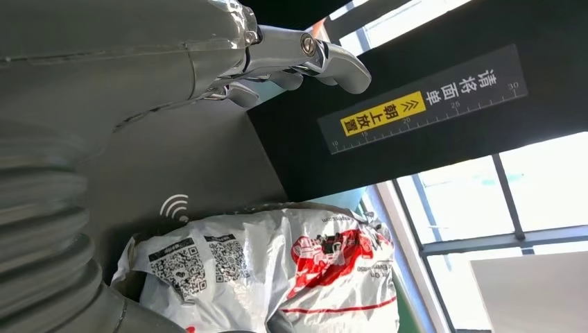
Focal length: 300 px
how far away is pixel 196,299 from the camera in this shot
18.6 cm.
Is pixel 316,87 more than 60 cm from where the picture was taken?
No.
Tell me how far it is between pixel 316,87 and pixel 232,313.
24.2 cm.
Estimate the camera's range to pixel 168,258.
19.4 cm.
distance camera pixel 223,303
19.5 cm.
